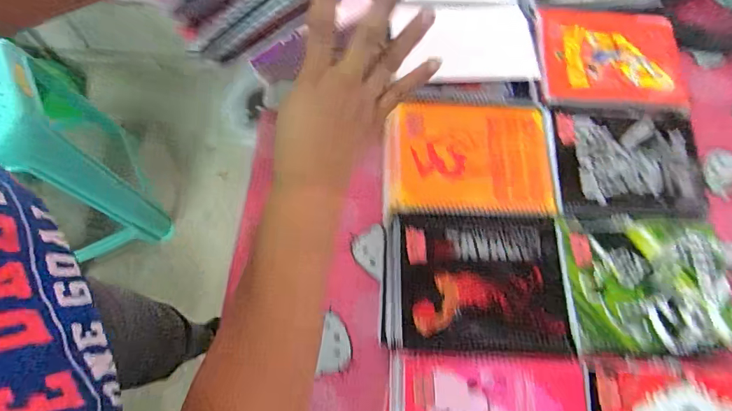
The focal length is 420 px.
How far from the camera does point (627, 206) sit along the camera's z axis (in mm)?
557

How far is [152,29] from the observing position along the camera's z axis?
50.30 inches

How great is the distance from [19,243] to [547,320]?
1.657 ft

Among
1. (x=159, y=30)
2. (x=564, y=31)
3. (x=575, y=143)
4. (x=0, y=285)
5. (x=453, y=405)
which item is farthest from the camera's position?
(x=159, y=30)

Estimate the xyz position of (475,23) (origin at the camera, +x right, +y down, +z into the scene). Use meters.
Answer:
(0.162, -0.271, 0.640)

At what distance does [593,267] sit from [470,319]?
0.165 meters

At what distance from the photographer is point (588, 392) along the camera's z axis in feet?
1.575

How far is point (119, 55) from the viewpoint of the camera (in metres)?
1.429

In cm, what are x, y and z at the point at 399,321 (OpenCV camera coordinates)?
(3.9, 13.8, 50.6)

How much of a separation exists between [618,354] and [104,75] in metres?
1.623

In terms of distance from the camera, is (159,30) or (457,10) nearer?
(457,10)

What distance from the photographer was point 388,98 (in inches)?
13.41

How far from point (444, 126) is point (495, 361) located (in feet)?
0.986

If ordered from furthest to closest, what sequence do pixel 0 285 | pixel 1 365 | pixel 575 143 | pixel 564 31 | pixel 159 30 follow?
pixel 159 30
pixel 564 31
pixel 575 143
pixel 0 285
pixel 1 365

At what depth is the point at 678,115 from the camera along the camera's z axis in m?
0.604

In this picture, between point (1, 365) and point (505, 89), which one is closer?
point (1, 365)

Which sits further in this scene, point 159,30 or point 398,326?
point 159,30

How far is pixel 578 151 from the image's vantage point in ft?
1.899

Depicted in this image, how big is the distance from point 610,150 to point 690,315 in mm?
221

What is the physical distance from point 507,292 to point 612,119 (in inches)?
11.53

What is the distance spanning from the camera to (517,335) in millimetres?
501

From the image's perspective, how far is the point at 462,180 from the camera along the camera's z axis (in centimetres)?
56.2

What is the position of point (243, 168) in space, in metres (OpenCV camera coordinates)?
(-0.404, -0.122, 1.371)
